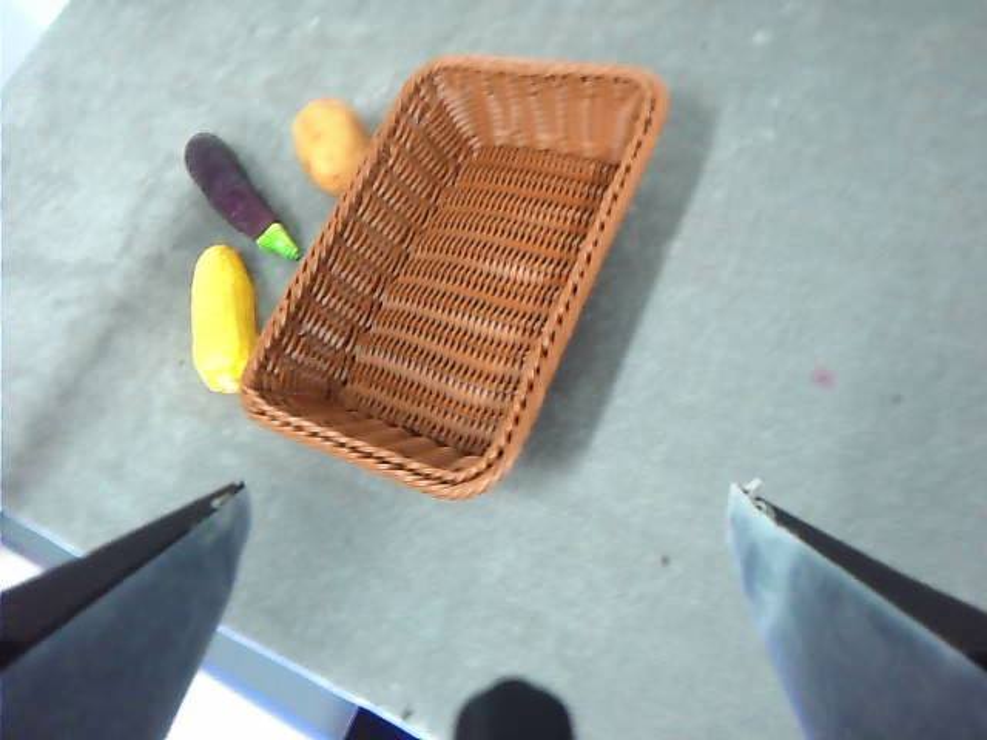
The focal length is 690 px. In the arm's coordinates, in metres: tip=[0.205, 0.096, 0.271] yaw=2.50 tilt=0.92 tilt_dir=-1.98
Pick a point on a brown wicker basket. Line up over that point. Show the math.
Brown wicker basket: at (417, 335)
Where the gripper would land: (652, 662)
Offset right in the image ~ -0.135 m
Offset up in the image ~ 0.205 m
Image right, in the arm's axes = (cos(yaw), sin(yaw)) = (cos(2.50), sin(2.50)) = (-0.801, 0.598)
Image up, in the arm's axes = (-sin(yaw), cos(yaw)) = (-0.598, -0.801)
Move = offset right * image right + offset up * image up = -0.135 * (-0.801, 0.598) + 0.205 * (-0.598, -0.801) = (-0.014, -0.245) m
New position = tip + move = (0.205, 0.096) + (-0.014, -0.245) = (0.191, -0.149) m
Length of the move = sqrt((-0.014)**2 + (-0.245)**2) = 0.245 m
Already lined up (within 0.02 m)? 0.245 >= 0.02, so no
